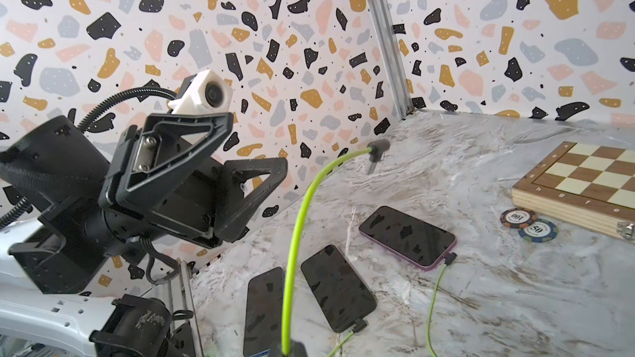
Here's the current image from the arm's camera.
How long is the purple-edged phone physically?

Approximately 13.9 cm.

